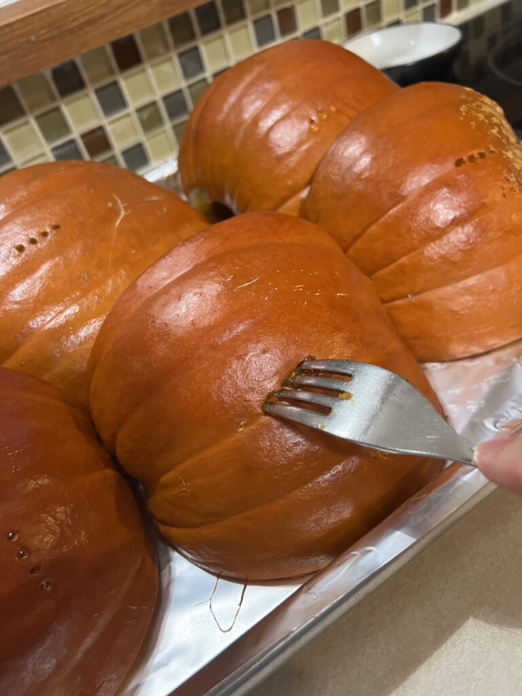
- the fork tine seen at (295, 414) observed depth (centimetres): 39.4
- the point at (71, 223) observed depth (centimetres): 50.3
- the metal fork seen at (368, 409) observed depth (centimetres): 39.3
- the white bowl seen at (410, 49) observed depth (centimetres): 79.0
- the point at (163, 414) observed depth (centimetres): 42.0
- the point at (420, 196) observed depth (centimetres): 47.3
